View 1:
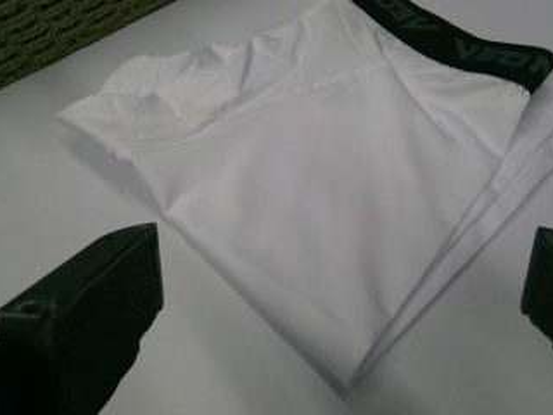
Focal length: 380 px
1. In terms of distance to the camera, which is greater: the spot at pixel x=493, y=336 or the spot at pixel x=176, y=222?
The spot at pixel x=176, y=222 is further.
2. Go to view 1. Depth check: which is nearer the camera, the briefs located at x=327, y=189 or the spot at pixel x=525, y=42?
The briefs located at x=327, y=189 is closer.
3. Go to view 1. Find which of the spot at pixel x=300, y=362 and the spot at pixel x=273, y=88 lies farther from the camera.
That's the spot at pixel x=273, y=88.
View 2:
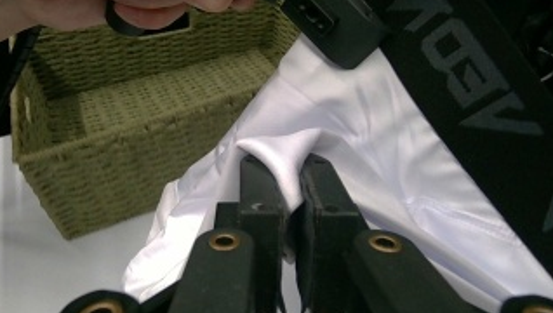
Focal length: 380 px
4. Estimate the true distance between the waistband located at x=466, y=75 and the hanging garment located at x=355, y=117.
1.6 inches
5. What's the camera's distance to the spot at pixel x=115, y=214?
Approximately 14.6 inches.
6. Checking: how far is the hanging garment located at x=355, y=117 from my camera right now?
I'd estimate 5.8 inches.
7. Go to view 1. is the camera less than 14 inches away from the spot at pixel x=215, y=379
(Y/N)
Y.
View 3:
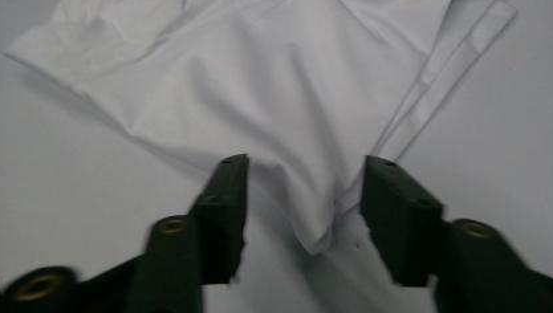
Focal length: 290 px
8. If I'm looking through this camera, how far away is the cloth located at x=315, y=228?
Maybe 3.5 inches.
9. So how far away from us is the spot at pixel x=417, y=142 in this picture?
The spot at pixel x=417, y=142 sits about 5.5 inches away.
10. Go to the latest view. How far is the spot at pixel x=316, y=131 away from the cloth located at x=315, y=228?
My estimate is 1.5 inches.
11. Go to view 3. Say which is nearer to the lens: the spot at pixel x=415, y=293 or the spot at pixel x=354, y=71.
The spot at pixel x=415, y=293 is closest.
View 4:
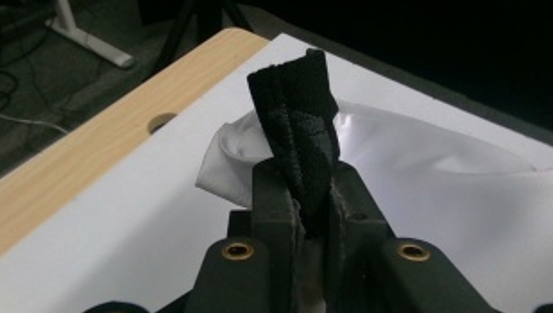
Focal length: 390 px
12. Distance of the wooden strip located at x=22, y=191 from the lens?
Maybe 16.1 inches.
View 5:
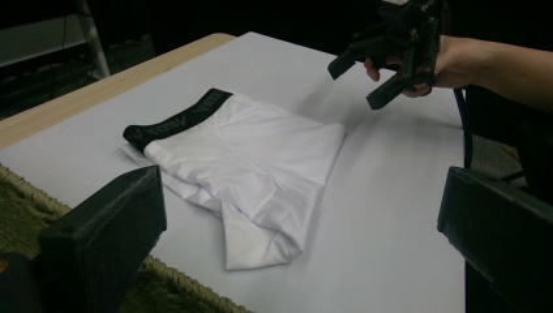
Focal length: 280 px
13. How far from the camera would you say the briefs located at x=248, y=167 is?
Estimated at 13.1 inches.
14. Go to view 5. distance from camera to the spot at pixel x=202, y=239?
10.5 inches from the camera.
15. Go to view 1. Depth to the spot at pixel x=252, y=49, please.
That's 10.1 inches.
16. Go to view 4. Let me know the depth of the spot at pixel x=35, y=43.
Estimated at 64.4 inches.
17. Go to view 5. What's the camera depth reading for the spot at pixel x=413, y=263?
About 10.6 inches from the camera.
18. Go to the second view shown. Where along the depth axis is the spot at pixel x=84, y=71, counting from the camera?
Roughly 20.2 inches from the viewpoint.
